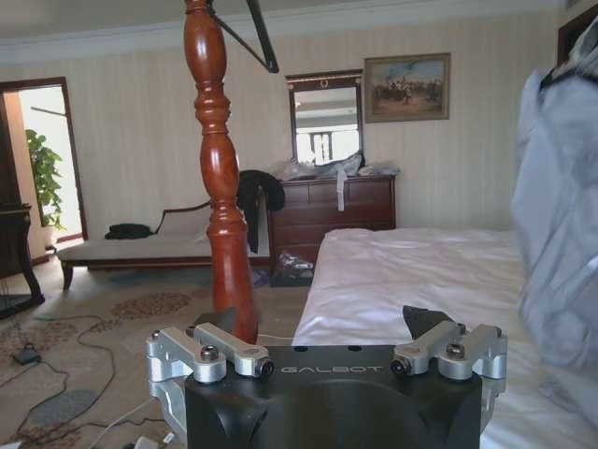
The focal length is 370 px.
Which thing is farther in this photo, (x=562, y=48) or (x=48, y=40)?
(x=48, y=40)

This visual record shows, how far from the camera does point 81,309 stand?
282.3cm

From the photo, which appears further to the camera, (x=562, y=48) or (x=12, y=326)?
(x=562, y=48)

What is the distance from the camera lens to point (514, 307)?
30.66 inches

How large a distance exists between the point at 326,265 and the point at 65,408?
131.0cm

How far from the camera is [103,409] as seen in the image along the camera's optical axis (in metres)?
1.54

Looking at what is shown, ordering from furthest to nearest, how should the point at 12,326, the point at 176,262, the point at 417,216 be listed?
the point at 417,216 → the point at 176,262 → the point at 12,326

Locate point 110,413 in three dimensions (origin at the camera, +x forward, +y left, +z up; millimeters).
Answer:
(1510, 793, -766)

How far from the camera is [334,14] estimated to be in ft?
11.63

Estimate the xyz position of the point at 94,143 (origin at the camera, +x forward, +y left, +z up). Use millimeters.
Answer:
(3958, 2247, 928)

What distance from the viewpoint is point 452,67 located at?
351.2 cm

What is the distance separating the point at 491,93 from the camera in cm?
351.3

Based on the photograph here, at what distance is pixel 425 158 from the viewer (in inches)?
144.17

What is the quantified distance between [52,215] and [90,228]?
1.67 m

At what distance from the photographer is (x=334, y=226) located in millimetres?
3343

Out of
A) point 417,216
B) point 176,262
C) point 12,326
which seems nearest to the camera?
point 12,326

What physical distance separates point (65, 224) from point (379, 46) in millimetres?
4833

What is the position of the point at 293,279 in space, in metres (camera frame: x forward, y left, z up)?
(3.196, 0.069, -0.433)

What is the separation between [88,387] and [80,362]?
1.042 ft

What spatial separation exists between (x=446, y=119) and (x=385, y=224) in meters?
1.25

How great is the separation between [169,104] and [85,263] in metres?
1.79

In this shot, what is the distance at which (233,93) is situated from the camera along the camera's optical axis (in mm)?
3739

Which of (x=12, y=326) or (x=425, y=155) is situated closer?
(x=12, y=326)
